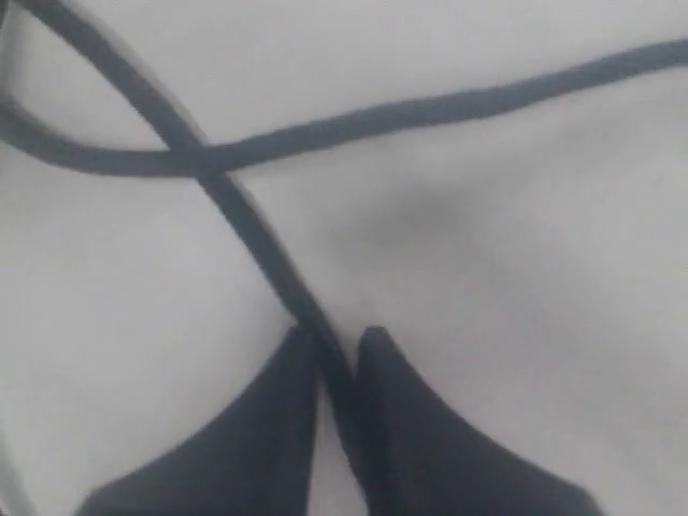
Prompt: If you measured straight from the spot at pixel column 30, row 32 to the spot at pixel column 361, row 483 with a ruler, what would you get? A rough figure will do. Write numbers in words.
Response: thirteen centimetres

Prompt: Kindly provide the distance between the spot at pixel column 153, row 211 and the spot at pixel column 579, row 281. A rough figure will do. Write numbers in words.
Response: eleven centimetres

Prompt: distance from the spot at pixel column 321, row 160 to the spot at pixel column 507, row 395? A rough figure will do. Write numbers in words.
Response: seven centimetres

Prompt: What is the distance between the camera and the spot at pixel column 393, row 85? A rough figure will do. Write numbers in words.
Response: thirteen centimetres

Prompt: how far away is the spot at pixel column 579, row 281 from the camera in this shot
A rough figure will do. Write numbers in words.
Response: thirteen centimetres

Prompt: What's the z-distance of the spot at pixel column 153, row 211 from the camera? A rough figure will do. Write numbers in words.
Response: thirteen centimetres

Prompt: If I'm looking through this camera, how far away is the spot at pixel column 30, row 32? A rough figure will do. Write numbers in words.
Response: thirteen centimetres

